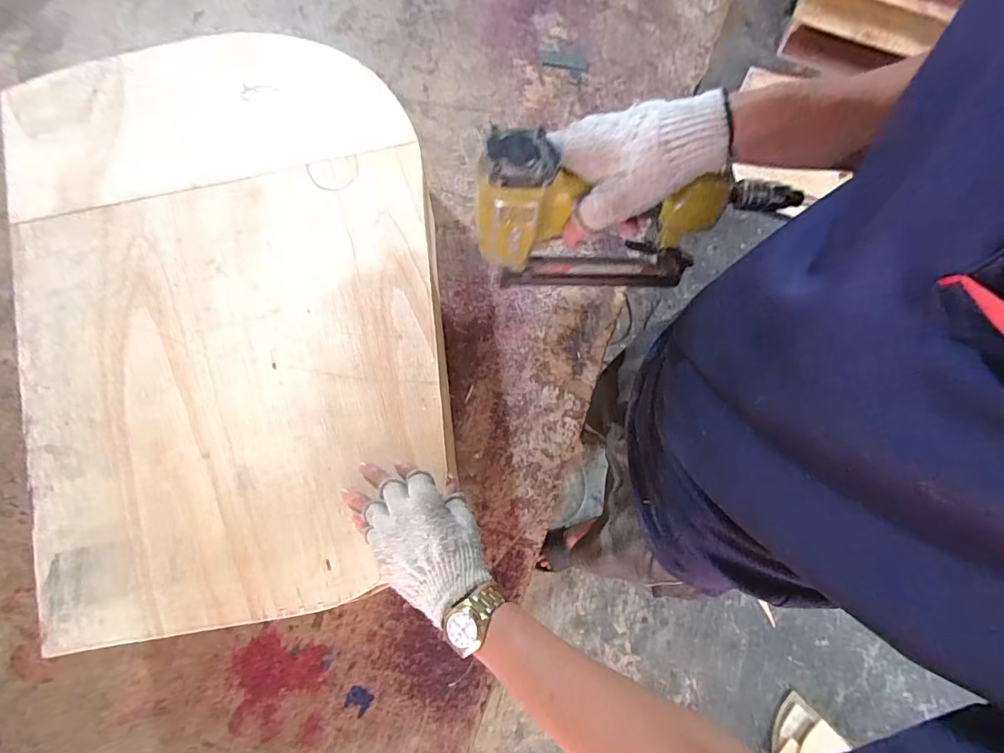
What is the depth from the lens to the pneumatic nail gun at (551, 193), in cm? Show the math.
Edges: (477, 199), (805, 199)
Physical span across the line of sight ≈ 28.4 cm
Apparent span = 805 - 477 = 328 px
Focal length ≈ 500 px
Distance from the camera = focal length * physical span / apparent span = 500 * 28.4 / 328 = 43.3 cm
